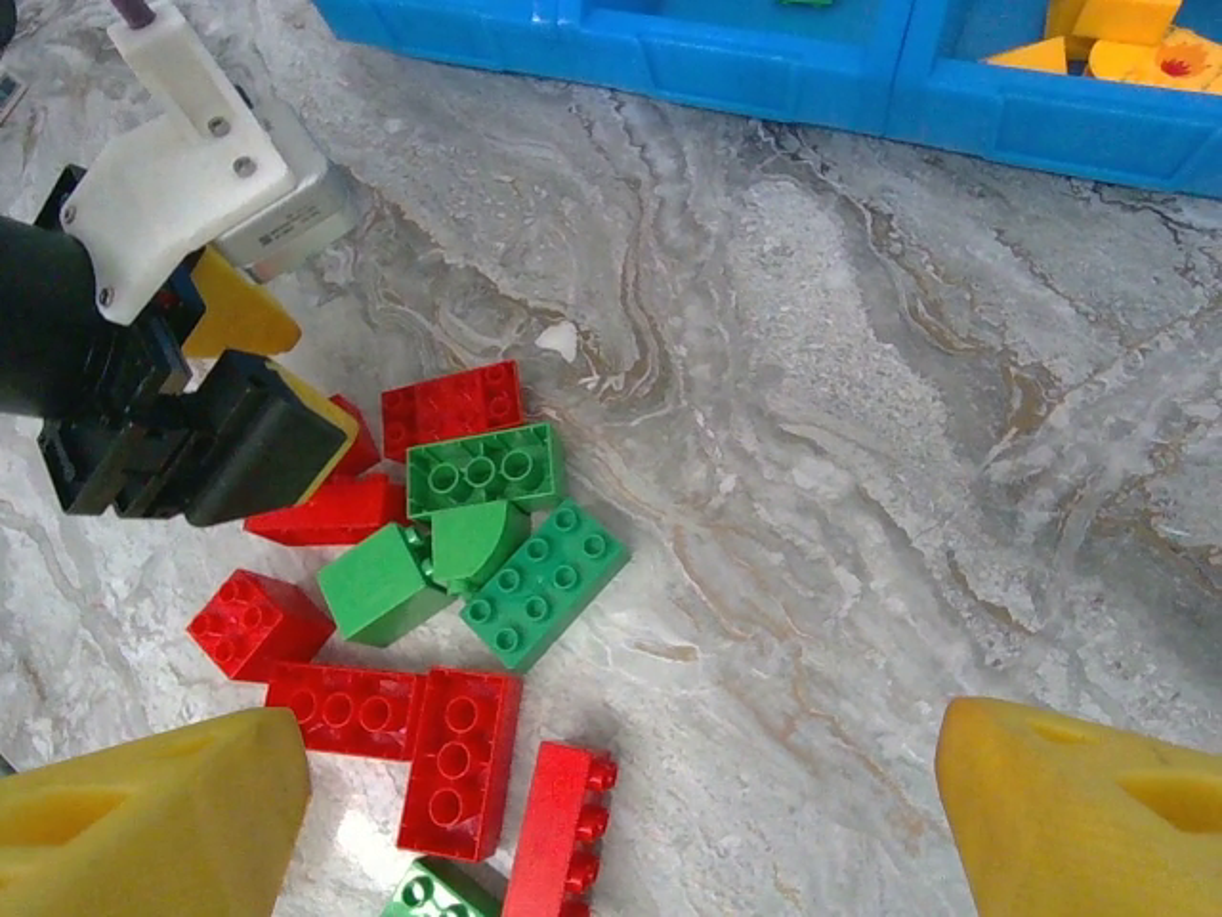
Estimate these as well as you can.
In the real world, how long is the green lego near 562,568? 2.4 inches.
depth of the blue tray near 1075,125 11.0 inches.
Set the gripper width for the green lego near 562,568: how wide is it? 1.3 inches.
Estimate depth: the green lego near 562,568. 11.3 inches.
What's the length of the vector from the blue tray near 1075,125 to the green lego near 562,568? 10.2 inches.
